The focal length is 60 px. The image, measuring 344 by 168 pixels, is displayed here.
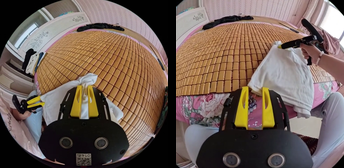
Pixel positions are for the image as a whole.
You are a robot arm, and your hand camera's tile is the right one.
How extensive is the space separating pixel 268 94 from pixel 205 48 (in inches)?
17.84

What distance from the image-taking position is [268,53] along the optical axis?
0.262 metres

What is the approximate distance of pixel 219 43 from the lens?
30.0 cm

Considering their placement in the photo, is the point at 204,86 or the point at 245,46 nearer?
the point at 204,86

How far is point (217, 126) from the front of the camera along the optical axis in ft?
0.473

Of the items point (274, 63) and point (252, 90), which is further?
point (274, 63)

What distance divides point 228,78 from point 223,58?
11.3 cm

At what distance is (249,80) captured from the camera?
0.211 meters

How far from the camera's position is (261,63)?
0.743 feet

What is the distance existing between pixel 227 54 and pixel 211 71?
0.106 meters

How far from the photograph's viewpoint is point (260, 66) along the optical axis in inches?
8.67

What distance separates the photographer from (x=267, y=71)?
0.715 ft

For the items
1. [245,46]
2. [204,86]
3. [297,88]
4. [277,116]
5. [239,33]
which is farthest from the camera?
[239,33]

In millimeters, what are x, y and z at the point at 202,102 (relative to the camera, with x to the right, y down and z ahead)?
(-189, 60, 151)

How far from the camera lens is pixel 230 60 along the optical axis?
238 mm

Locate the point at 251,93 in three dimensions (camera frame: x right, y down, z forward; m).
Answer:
(-0.025, 0.029, 0.194)
